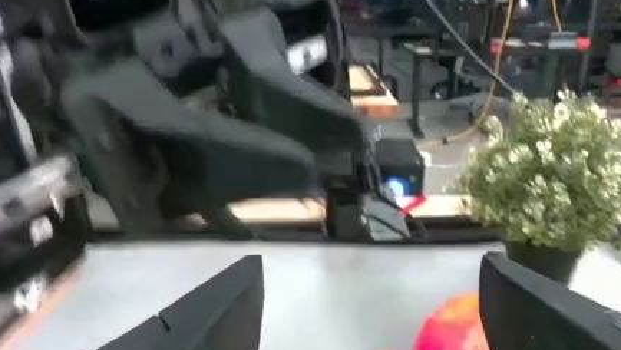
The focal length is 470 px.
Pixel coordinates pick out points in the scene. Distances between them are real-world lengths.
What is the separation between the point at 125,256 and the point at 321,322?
30.3 centimetres

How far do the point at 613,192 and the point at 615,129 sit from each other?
60 millimetres

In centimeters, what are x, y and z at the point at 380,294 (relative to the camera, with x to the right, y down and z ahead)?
(8.0, 13.6, 52.2)

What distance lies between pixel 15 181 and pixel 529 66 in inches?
173.98

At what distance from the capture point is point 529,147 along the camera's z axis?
423 millimetres

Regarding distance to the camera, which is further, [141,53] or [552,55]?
[552,55]

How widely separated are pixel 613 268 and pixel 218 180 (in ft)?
1.894

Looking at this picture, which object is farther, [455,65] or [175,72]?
[455,65]

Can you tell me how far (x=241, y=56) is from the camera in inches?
6.96

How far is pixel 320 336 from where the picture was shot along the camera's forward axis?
0.460 metres

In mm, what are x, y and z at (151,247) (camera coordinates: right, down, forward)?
(-218, 100, 650)

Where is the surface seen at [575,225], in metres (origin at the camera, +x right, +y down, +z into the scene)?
(0.238, 0.045, 0.402)

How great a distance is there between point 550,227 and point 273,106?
1.093ft

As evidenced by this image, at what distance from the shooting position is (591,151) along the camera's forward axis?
0.396 metres

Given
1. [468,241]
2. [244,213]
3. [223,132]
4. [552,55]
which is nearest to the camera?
[223,132]

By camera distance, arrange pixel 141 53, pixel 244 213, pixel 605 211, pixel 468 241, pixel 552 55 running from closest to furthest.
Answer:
1. pixel 141 53
2. pixel 605 211
3. pixel 468 241
4. pixel 244 213
5. pixel 552 55

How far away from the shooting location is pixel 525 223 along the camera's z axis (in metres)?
0.404

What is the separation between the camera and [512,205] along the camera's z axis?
1.403 feet

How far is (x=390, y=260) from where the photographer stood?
0.594m

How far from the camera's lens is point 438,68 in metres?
4.250

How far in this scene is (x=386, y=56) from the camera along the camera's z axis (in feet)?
13.907

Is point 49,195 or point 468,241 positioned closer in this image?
point 49,195

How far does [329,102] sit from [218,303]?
0.295 feet
